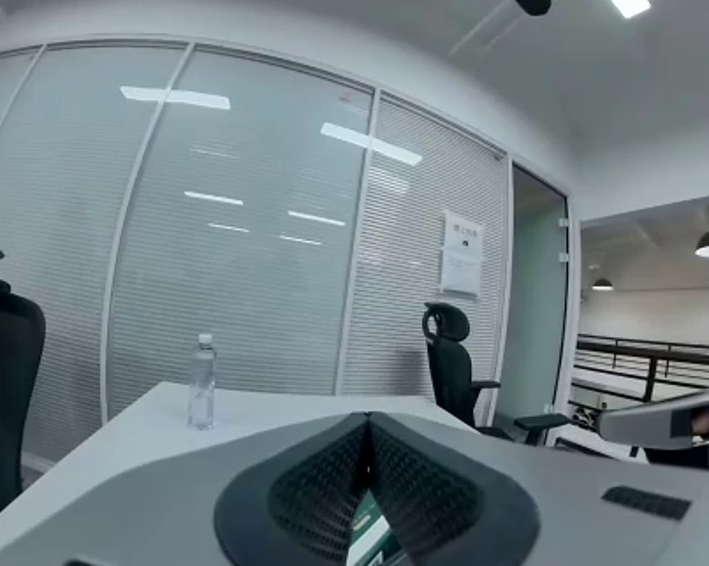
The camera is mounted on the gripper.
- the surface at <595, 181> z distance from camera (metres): 1.935
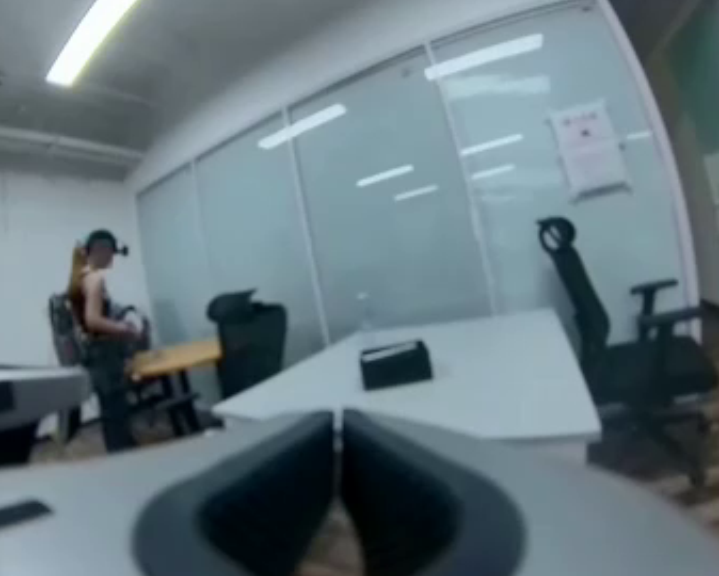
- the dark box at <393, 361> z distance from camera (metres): 0.887
